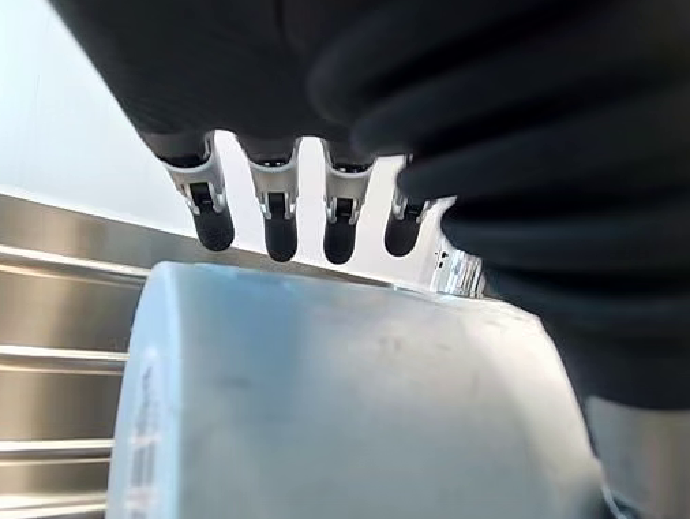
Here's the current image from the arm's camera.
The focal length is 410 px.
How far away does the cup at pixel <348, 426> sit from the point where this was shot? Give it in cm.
The camera is 6.8 centimeters from the cup at pixel <348, 426>.
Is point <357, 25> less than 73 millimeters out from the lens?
Yes.
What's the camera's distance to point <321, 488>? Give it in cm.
Looks like 6.3 centimeters.
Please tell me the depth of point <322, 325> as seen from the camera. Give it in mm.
Its depth is about 80 millimeters.
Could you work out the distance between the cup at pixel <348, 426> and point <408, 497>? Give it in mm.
That's roughly 14 millimeters.
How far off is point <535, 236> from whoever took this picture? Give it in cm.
Looks like 6.0 centimeters.
